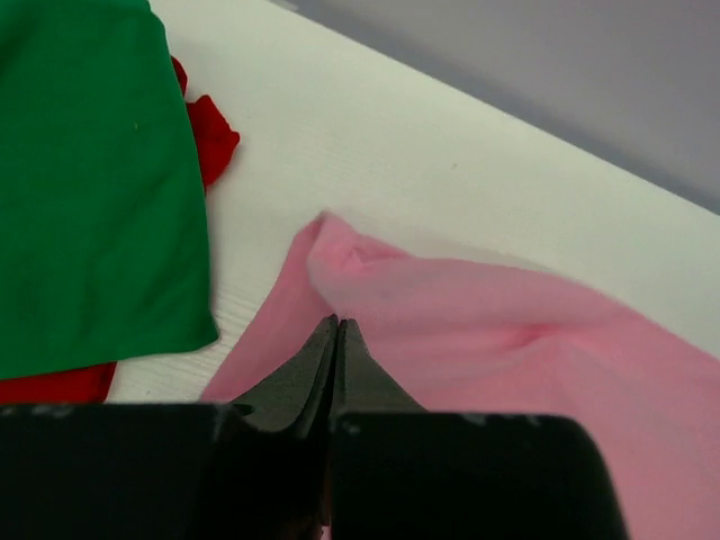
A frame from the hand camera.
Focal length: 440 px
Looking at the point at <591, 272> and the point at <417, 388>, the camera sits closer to the point at <417, 388>.
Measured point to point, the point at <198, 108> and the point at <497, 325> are 21.0 centimeters apart.
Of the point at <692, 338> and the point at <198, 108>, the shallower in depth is the point at <198, 108>.
